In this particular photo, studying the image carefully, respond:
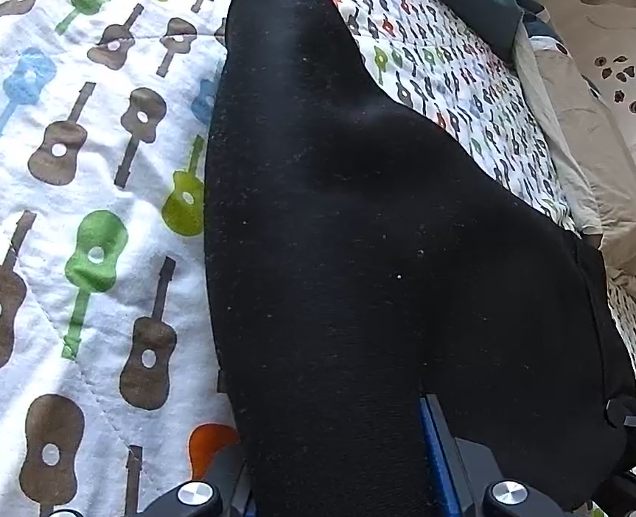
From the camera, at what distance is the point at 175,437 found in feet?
0.399

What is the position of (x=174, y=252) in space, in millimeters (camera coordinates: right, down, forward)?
(-48, -3, 148)

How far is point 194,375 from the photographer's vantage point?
0.135 meters

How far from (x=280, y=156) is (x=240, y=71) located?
4.1 centimetres

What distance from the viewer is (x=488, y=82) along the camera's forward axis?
0.593m

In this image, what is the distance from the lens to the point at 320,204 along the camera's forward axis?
0.117 m

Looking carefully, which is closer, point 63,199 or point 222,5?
point 63,199

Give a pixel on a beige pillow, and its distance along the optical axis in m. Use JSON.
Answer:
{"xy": [613, 216], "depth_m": 0.543}

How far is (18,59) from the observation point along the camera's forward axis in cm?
13.0

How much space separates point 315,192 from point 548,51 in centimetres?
85.4

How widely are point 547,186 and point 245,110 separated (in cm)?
55.3

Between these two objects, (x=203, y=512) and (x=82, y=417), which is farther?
(x=82, y=417)

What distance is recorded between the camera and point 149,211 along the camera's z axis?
0.147 meters

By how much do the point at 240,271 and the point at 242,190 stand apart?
0.022 meters

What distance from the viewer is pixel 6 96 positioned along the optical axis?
0.403ft

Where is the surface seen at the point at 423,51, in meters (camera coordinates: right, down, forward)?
(0.113, -0.234, 0.463)

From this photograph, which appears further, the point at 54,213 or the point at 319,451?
the point at 54,213

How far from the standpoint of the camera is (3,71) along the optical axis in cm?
12.4
